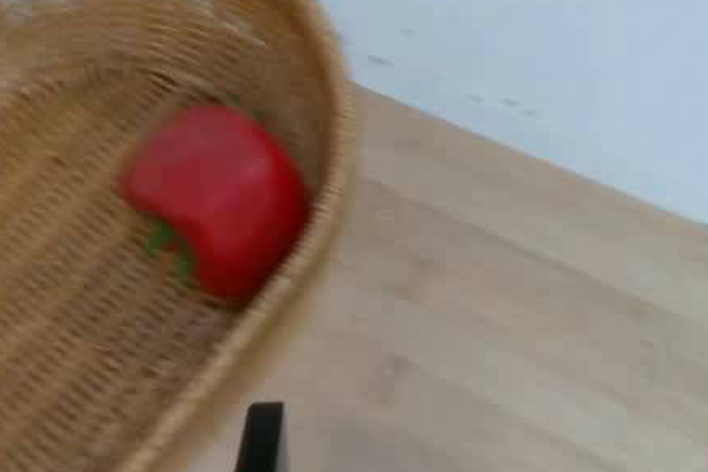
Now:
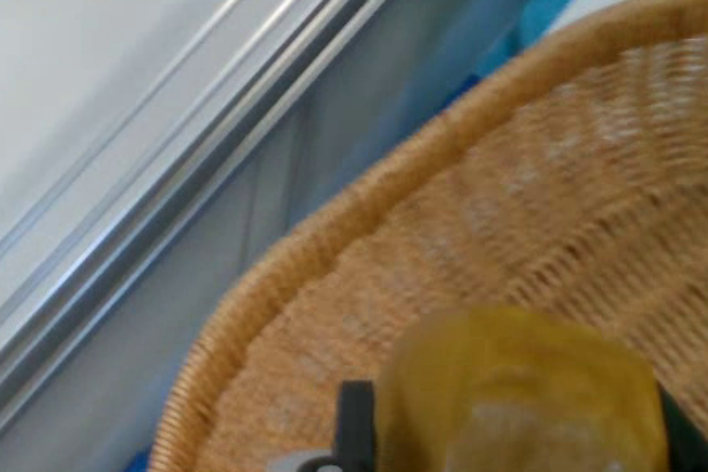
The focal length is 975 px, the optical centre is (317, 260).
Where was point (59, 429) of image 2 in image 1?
out of view
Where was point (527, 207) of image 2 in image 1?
out of view
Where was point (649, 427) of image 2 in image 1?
moved
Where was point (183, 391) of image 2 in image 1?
out of view
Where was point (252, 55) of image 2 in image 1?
out of view
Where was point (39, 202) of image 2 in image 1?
out of view
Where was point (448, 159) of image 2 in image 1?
out of view
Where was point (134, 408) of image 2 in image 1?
out of view
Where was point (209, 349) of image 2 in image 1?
out of view
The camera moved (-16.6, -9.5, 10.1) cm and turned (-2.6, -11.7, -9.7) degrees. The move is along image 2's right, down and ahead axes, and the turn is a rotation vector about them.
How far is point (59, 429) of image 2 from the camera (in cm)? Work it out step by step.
Match in image 1: out of view, so can't triangulate
Estimated depth ≈ 63.5 cm
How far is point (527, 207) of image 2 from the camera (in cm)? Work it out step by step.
Match in image 1: out of view, so can't triangulate
Estimated depth ≈ 40.5 cm
